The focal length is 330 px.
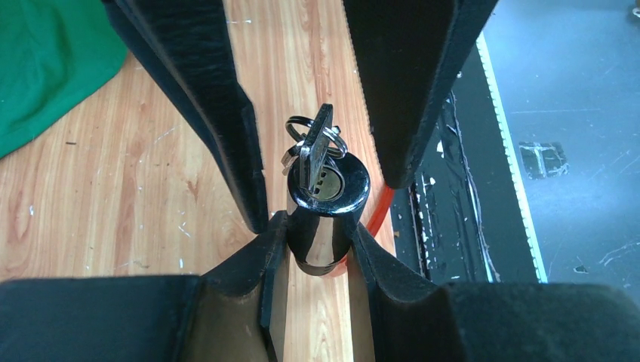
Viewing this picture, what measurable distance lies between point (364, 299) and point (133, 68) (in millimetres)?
401

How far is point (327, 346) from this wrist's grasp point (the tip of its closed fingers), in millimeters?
200

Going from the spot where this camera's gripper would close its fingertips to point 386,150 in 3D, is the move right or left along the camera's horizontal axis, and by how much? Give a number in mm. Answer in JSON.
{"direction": "right", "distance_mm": 22}

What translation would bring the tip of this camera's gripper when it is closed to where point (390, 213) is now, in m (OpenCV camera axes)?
(0.070, 0.012, 0.201)

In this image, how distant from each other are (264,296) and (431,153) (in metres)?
0.336

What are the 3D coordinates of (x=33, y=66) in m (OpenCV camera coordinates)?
(-0.296, -0.119, 0.326)

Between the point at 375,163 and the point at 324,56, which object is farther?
the point at 324,56

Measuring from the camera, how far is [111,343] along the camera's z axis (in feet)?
0.100

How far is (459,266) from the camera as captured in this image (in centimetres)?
33.7

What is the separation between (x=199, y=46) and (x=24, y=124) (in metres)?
0.389

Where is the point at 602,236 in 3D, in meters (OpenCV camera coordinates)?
(0.311, 0.059, 0.362)

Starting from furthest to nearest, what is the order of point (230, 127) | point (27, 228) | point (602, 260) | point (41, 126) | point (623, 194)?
1. point (623, 194)
2. point (602, 260)
3. point (41, 126)
4. point (27, 228)
5. point (230, 127)

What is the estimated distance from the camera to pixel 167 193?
32.7 centimetres

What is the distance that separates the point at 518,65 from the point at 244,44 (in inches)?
14.02

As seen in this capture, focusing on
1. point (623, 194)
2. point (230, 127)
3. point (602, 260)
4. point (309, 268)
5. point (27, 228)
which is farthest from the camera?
point (623, 194)

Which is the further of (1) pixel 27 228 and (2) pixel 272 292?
(1) pixel 27 228

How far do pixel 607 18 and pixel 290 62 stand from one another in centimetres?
47.2

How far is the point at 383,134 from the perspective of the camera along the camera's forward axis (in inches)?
4.35

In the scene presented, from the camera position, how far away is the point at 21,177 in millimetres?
316

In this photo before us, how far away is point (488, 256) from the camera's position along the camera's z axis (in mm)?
339

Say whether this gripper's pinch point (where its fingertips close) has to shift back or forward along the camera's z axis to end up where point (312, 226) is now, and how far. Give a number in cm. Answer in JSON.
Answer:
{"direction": "back", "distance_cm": 5.5}

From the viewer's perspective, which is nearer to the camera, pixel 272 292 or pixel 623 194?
pixel 272 292

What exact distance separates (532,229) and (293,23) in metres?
0.375

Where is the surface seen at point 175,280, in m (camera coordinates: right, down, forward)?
(-0.017, 0.011, 0.036)

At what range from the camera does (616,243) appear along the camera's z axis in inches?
14.22

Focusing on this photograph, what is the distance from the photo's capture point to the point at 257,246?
10.4 centimetres

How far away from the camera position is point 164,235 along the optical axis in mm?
314
